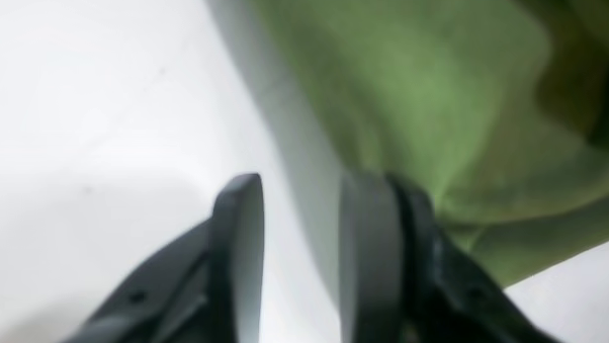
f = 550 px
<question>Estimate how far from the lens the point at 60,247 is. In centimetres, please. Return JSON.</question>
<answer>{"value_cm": 16.6}</answer>
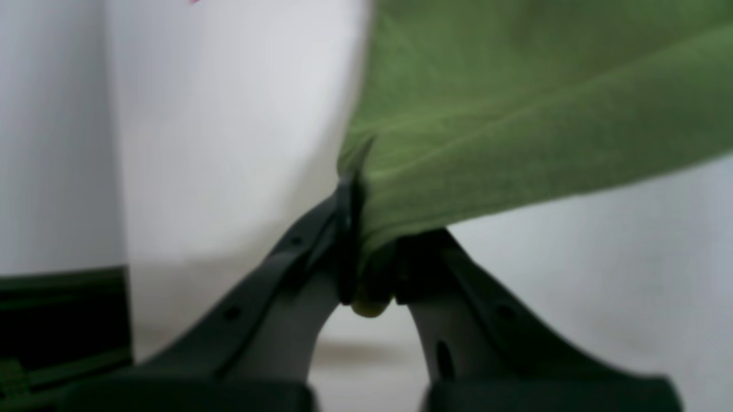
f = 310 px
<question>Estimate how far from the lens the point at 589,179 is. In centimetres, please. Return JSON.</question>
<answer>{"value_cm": 14.2}</answer>
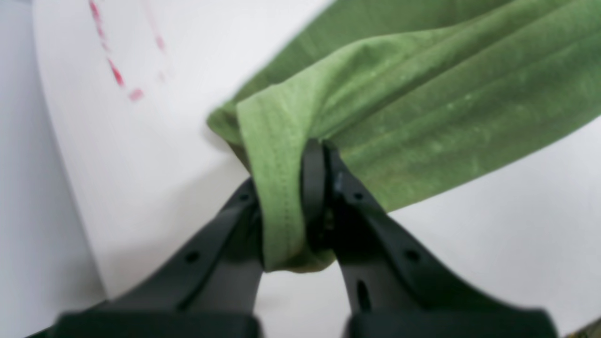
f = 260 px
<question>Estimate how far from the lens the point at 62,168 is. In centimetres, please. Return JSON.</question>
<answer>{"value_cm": 38.7}</answer>
